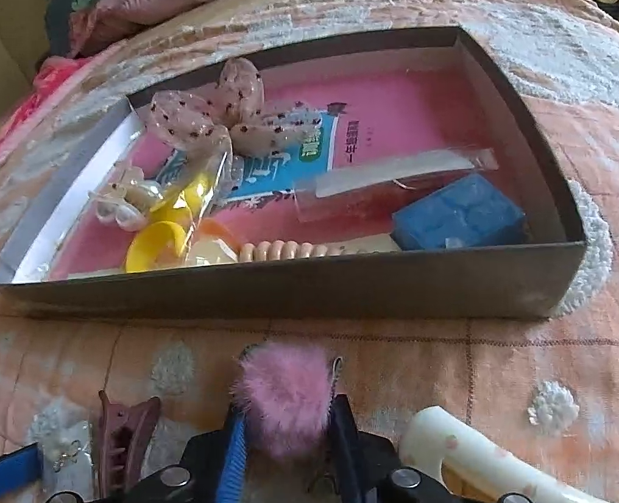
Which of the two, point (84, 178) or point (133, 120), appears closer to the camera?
point (84, 178)

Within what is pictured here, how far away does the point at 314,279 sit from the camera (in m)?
0.117

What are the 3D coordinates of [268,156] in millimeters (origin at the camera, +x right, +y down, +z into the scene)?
(-23, -55, 212)

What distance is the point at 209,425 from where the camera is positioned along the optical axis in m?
0.124

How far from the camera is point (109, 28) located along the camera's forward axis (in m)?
0.996

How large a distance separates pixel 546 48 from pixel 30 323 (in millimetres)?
495

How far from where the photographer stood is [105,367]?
0.149 m

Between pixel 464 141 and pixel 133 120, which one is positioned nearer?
pixel 464 141

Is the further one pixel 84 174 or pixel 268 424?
pixel 84 174

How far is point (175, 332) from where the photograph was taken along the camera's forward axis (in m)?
0.151

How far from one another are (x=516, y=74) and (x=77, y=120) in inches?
20.44

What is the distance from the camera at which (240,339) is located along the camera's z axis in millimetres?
143

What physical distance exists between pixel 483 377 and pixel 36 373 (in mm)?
216

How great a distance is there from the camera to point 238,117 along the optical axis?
0.217 meters

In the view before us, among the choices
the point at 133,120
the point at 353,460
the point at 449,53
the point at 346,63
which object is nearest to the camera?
the point at 353,460

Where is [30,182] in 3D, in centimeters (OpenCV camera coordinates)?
(-33.2, -10.0, 35.6)

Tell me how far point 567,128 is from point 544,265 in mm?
150

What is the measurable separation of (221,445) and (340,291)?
0.061 meters

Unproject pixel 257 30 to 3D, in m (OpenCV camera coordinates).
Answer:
(-0.068, -0.320, 0.466)

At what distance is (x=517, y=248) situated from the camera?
0.095 metres

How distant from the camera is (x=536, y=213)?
0.128 m

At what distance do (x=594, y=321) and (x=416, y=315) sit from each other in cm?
7.3

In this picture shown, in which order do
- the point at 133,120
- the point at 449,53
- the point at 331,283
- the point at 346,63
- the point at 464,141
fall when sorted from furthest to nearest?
1. the point at 133,120
2. the point at 346,63
3. the point at 449,53
4. the point at 464,141
5. the point at 331,283
